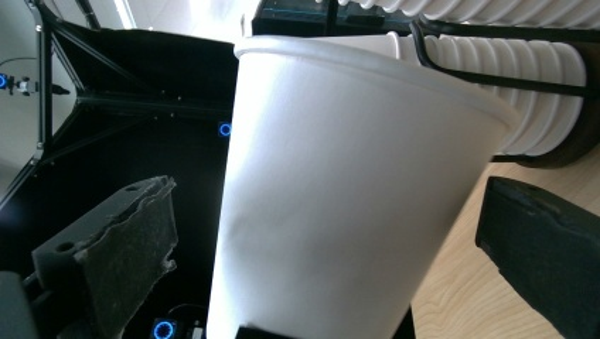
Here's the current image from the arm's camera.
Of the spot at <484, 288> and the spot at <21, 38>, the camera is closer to the spot at <484, 288>.
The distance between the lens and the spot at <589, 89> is 19.8 cm.
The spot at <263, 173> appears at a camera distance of 7.3 cm.
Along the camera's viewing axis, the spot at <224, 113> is 154.1 cm out.
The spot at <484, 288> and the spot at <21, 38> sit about 181.2 cm from each other.
